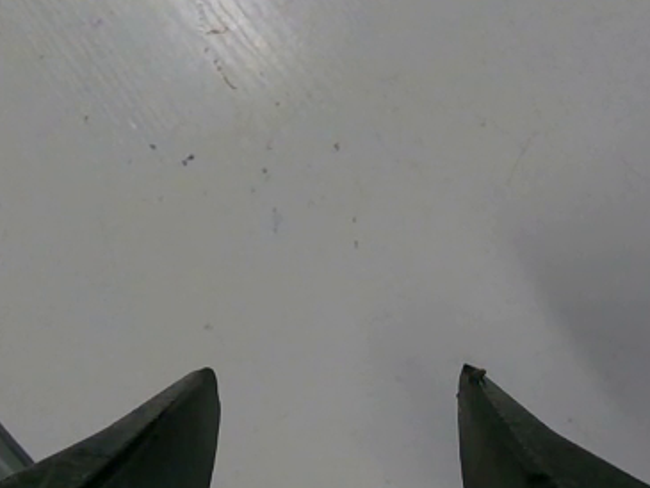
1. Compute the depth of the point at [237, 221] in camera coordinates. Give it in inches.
11.7 in.
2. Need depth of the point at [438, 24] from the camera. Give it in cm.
25.4 cm.
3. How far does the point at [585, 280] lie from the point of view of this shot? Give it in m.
0.266 m.
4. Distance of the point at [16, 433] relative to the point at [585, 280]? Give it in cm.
29.1 cm.
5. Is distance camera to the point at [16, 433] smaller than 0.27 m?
No.
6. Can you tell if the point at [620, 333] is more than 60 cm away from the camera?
No.
